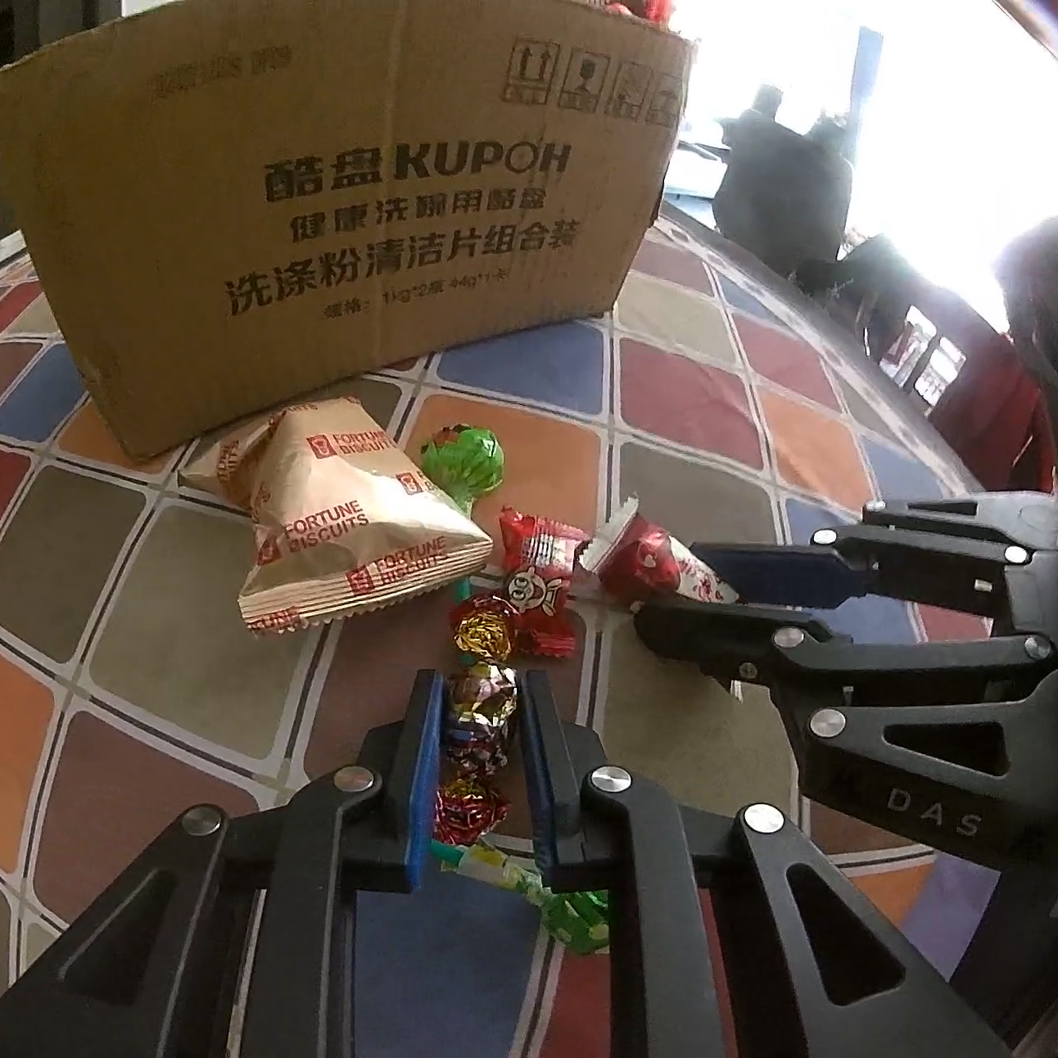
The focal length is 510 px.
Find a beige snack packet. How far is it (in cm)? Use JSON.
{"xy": [352, 526], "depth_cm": 11.2}
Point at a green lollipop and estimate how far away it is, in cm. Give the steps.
Location: (461, 459)
Edge pixels: (438, 432), (494, 489)
Size in pixels = √((494 - 438)² + (489 - 432)²) = 80 px
True size ≈ 2.4 cm
Distance from the camera = focal length × true size / size in pixels = 510 × 2.4 / 80 = 15.3 cm
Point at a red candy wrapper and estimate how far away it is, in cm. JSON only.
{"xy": [543, 549], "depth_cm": 14.0}
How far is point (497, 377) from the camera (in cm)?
19.4
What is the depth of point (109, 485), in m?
0.149
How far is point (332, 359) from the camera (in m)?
0.168
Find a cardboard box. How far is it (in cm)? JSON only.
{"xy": [261, 201], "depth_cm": 10.1}
